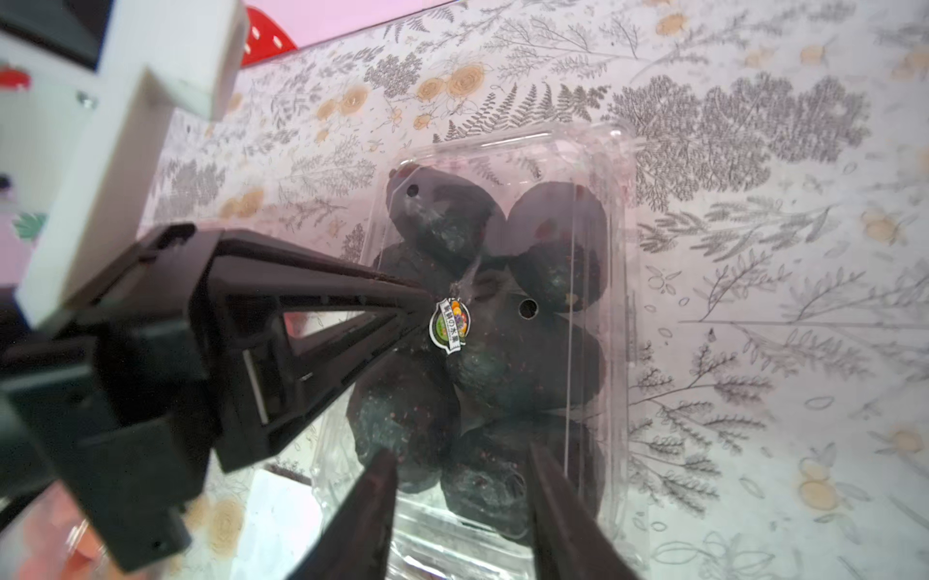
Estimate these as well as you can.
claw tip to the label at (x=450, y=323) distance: 2.5 in
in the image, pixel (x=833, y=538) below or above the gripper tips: below
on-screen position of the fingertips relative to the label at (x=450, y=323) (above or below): below
